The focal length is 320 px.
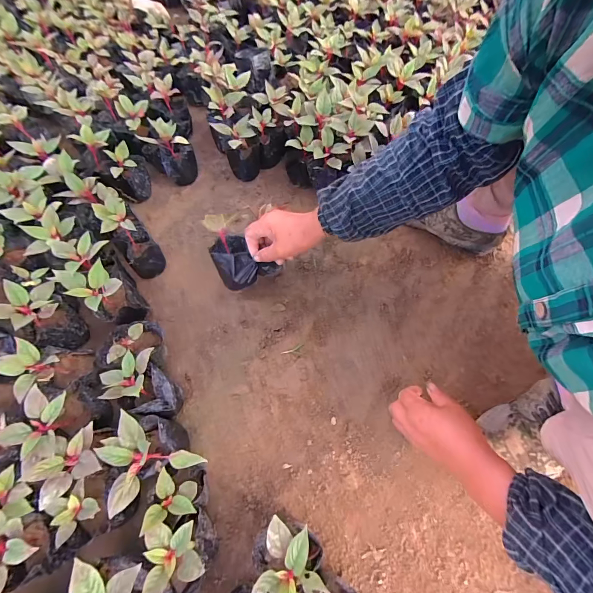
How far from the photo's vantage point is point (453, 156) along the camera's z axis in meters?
0.354

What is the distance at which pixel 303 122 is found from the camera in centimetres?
64.0

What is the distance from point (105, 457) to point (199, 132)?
721 millimetres

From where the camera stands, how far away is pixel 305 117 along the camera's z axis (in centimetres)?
63.8

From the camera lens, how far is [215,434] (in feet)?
1.577

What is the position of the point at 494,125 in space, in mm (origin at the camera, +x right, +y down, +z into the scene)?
(168, -145, 267)

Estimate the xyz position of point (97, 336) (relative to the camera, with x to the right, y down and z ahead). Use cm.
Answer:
(-34.9, 7.0, 55.3)

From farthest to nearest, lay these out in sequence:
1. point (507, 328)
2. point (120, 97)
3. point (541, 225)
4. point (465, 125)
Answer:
1. point (120, 97)
2. point (507, 328)
3. point (465, 125)
4. point (541, 225)

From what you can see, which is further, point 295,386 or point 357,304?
point 357,304

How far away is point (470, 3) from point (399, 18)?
0.222 meters

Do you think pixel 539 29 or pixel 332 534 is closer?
pixel 539 29

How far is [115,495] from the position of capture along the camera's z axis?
1.156ft

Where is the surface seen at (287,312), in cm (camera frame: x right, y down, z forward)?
(-1.6, 2.9, 56.9)

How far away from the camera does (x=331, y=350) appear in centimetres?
54.5

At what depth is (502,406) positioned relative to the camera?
47.8 cm

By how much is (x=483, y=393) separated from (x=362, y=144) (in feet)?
1.625

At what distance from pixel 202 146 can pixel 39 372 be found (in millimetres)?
603

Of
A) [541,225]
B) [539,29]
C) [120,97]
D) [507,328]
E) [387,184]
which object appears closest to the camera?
[539,29]

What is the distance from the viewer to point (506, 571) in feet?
1.357

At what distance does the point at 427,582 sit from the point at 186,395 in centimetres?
41.6

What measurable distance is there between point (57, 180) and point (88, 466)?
1.634 ft

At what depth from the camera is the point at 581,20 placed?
0.178 m

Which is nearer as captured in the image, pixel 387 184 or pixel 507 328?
pixel 387 184
